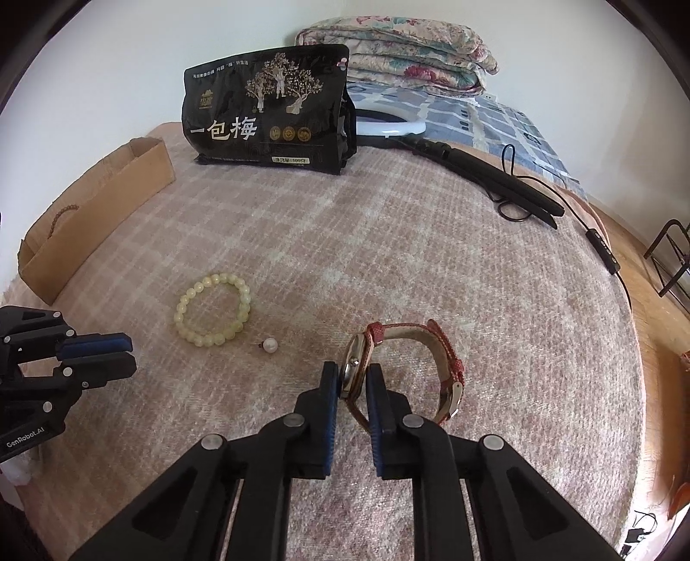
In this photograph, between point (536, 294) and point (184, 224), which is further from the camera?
point (184, 224)

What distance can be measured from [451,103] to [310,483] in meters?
0.965

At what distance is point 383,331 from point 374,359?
0.032 metres

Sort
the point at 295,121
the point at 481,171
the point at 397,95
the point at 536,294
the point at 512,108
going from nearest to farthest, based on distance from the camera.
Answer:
the point at 536,294
the point at 295,121
the point at 481,171
the point at 397,95
the point at 512,108

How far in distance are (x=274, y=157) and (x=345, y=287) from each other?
19.8 centimetres

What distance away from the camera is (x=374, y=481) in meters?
0.111

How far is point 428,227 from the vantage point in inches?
8.68

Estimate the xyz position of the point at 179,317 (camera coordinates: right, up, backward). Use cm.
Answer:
(-11.8, -1.3, -15.9)

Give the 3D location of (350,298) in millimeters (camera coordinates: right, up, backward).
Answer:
(2, 1, -174)

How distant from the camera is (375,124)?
0.997ft

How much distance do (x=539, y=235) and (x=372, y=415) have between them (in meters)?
0.268

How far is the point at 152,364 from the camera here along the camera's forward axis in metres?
0.140

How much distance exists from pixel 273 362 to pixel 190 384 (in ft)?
0.183

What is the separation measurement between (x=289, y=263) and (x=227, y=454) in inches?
5.77

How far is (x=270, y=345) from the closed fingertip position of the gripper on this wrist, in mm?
52

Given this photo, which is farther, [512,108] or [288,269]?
[512,108]

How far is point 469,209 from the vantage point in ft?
0.792

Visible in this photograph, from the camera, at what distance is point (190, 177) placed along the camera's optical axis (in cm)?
27.9

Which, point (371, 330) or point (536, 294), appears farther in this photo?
point (536, 294)

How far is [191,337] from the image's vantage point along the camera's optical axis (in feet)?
0.494

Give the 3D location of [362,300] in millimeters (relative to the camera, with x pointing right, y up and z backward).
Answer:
(9, -1, -174)

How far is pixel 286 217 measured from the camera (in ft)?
0.729

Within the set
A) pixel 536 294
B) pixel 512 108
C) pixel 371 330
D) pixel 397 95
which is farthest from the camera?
pixel 512 108

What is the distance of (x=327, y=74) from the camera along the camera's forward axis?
0.192 meters

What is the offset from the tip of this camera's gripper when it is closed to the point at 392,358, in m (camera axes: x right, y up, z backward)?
(0.025, 0.002, -0.021)

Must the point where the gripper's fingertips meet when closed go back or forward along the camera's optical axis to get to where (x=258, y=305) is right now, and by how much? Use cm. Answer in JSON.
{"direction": "forward", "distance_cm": 4.0}

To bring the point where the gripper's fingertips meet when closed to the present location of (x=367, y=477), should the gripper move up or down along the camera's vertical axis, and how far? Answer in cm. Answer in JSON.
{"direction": "down", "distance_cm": 5.3}
